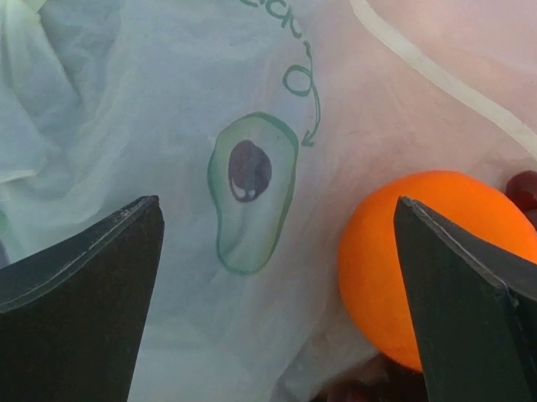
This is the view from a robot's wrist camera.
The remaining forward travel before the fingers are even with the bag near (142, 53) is 6.3 cm.
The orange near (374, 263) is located 5.2 cm from the end effector's fingertips.
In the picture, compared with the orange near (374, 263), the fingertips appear higher.
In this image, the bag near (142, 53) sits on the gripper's left.
